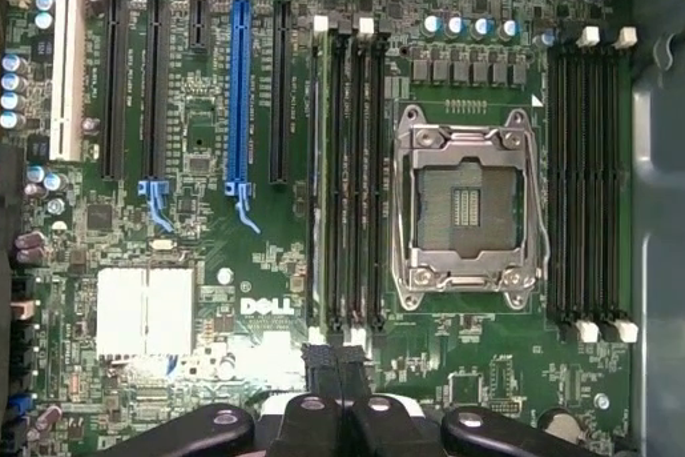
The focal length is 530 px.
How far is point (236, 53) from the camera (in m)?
0.26
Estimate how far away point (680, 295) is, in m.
0.25
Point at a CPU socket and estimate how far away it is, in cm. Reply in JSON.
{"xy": [467, 220], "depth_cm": 26.8}
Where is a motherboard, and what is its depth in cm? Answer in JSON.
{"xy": [287, 140], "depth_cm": 26.3}
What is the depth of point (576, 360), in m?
0.27
